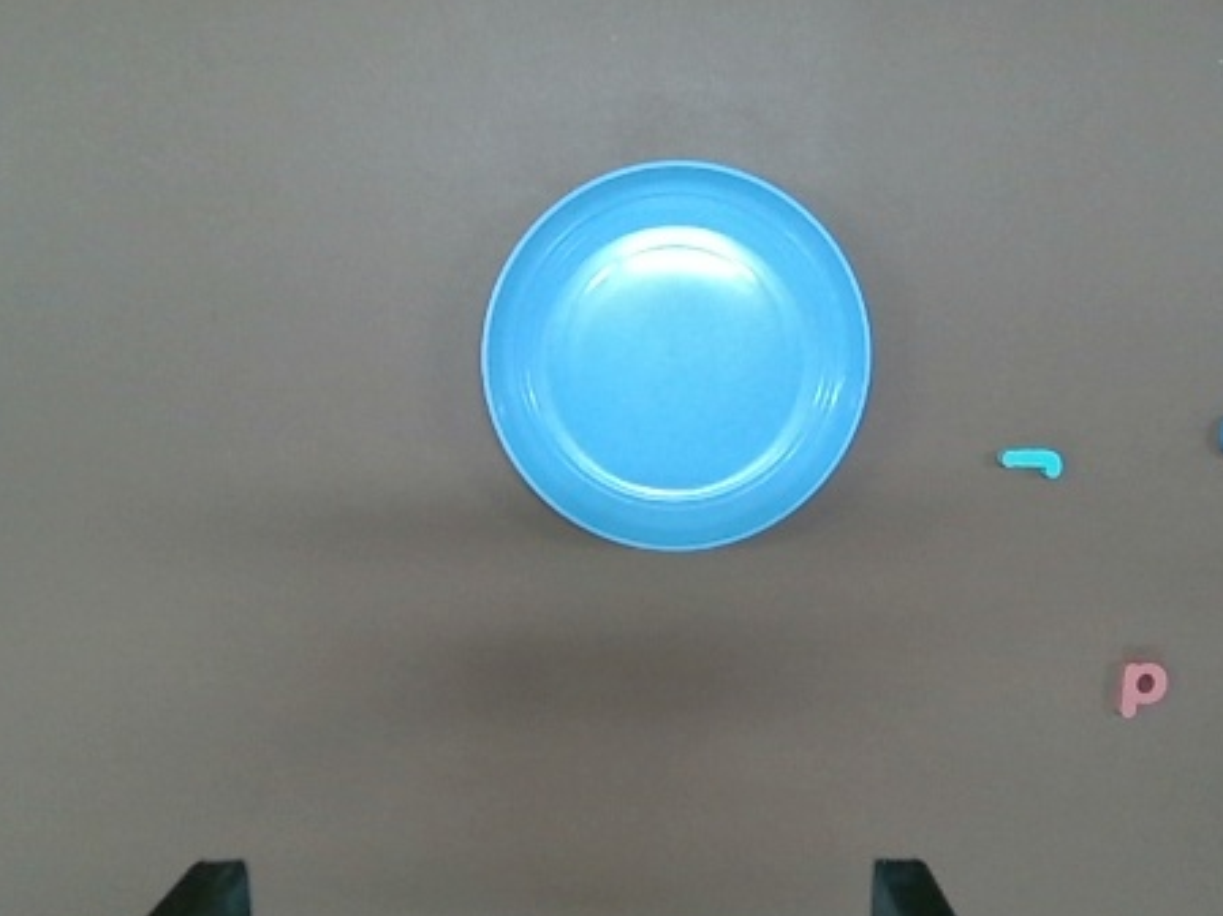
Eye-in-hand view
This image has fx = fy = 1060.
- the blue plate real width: 197 millimetres
